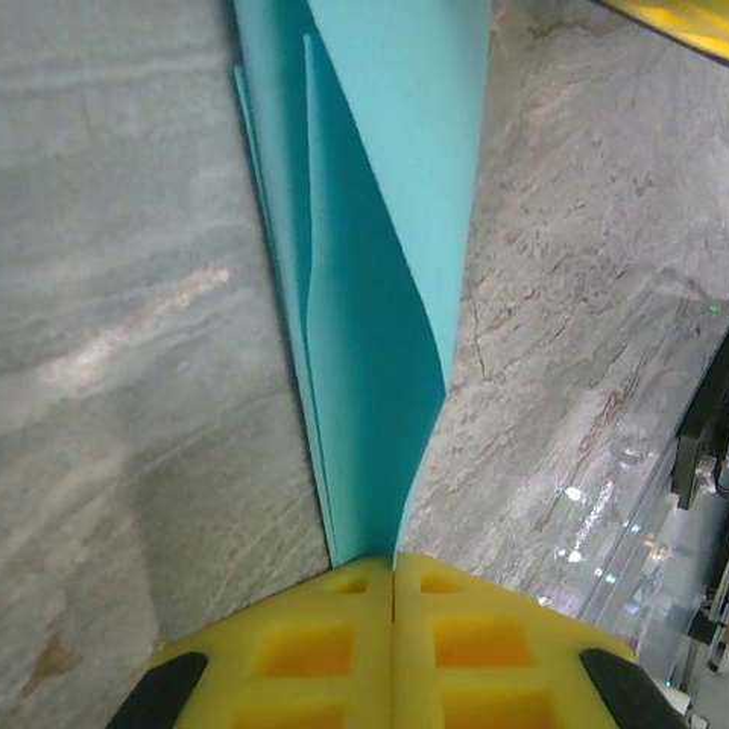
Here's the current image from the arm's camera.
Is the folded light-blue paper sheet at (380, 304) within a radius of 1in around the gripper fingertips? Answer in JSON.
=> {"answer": false}
